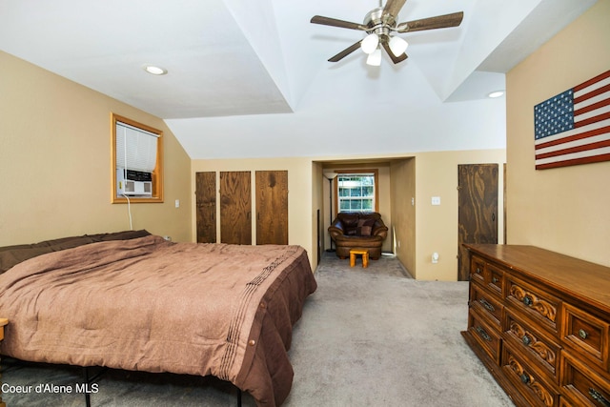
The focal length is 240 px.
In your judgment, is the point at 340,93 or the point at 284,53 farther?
the point at 340,93

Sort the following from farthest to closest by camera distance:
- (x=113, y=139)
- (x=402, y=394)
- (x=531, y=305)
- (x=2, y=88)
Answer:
(x=113, y=139) → (x=2, y=88) → (x=402, y=394) → (x=531, y=305)

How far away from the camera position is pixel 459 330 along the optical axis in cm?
227

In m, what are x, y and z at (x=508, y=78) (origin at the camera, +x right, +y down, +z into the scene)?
(1.82, -1.12, 2.12)

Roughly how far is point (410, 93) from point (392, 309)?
2.56 m

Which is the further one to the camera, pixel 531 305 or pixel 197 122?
pixel 197 122

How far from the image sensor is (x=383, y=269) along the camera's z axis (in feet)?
14.1

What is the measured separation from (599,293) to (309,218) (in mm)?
3190

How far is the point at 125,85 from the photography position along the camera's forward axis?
2.40 meters

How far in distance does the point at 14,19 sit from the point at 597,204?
3776 millimetres

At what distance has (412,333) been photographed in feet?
7.38

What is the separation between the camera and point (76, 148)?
2.35 m

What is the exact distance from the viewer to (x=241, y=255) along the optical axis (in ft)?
7.88

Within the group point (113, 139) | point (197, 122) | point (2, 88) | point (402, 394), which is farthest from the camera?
point (197, 122)

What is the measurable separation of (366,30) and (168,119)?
3038mm

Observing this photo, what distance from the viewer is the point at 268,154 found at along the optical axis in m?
3.97

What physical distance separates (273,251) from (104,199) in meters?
1.94

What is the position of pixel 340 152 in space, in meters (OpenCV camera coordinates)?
(0.57, -0.83, 3.81)

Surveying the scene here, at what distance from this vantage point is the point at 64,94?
2.25m

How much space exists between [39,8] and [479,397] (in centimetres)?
365

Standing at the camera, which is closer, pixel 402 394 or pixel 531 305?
pixel 531 305

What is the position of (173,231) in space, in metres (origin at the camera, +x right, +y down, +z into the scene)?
(-2.06, 0.44, 3.74)

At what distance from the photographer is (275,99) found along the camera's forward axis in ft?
9.02
